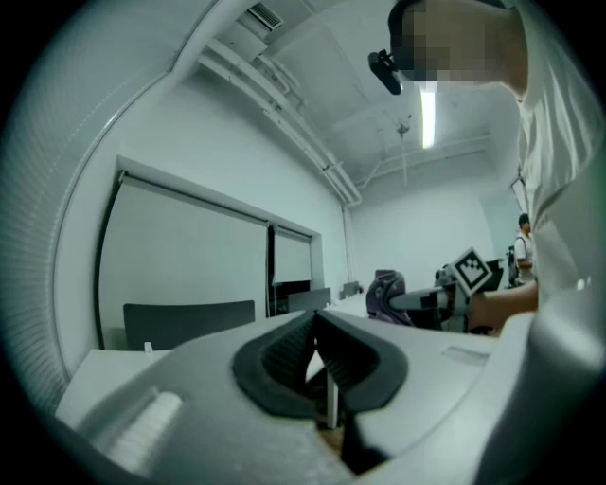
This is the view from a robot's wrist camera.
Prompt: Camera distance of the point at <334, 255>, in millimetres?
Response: 2447

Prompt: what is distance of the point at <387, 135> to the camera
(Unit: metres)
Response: 2.201

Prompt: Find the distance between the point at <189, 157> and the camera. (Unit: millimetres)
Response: 774

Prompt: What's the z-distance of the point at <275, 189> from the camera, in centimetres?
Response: 148.8

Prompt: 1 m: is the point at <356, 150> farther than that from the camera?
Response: Yes.

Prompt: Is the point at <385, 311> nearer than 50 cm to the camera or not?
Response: Yes.

